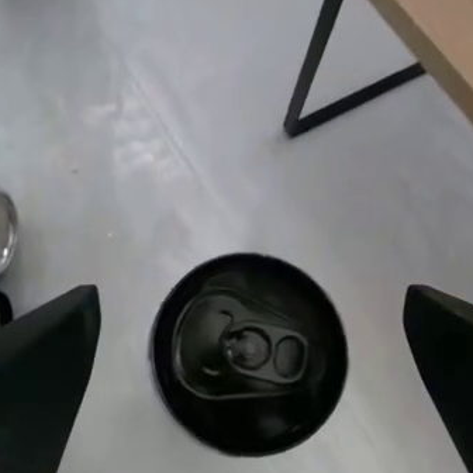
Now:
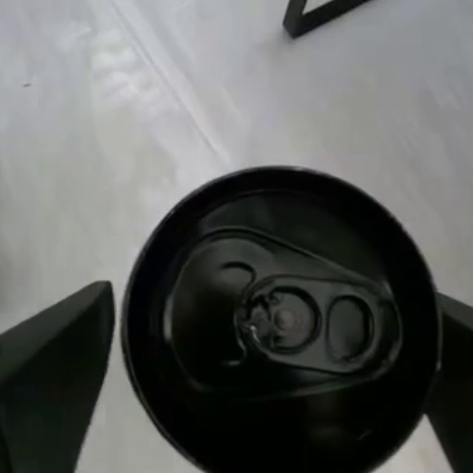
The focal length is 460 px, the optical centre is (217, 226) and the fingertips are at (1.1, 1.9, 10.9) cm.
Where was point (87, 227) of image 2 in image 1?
[118, 286]
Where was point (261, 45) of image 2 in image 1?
[264, 142]
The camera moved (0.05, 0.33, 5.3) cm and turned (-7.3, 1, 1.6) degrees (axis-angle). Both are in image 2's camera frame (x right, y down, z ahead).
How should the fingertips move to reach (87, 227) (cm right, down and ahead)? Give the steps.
In image 1: (118, 286)
Lens distortion: small
Without the rotation = (118, 286) rotated by (7.3, -1, -1.6) degrees = (111, 230)
Parallax in x = 111 - 87 = 24 px
Pixels from centre = 111 - 217 = -106 px
Depth = (focal length × move right - pixels from centre × move ahead) / parallax = (460 × 0.05 - (-106) × 5.3) / 24 = (23 - (-561.8)) / 24 = 584.8 / 24 = 24.4 cm
Right of the camera = (x - centre x) × depth / focal length = (87 - 217) × 24.4 / 460 = -6.9 cm
Down from the camera = (y - centre y) × depth / focal length = (227 - 226) × 24.4 / 460 = 0.1 cm
From the fingertips = (right, down, depth) - fingertips = (-6.9, 0.1, 24.4) - (1.1, 1.9, 10.9) = (-8.0, -1.8, 13.5) cm
If I closed now, would that point be between the fingertips? no
